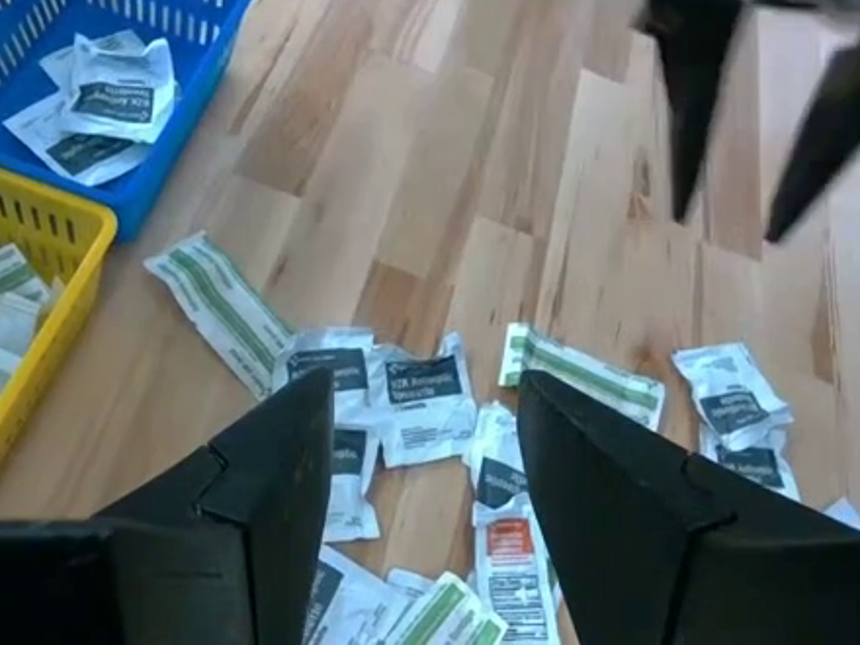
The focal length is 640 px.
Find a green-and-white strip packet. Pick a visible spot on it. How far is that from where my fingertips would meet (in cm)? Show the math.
Where the fingertips would meet: at (434, 408), depth ~ 11.0 cm
Green-and-white strip packet: at (634, 393), depth ~ 31.5 cm
Ahead = object depth - fingertip depth = 31.5 - 11.0 = 20.5 cm
Right of the fingertips ~ 11.9 cm
Down from the fingertips ~ 2.9 cm
Straight-line distance = sqrt(ahead**2 + right**2 + down**2) = sqrt(20.5**2 + 11.9**2 + 2.9**2) = 23.9 cm
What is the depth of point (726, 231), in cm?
37.8
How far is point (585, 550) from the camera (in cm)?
8.1
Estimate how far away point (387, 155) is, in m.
0.35
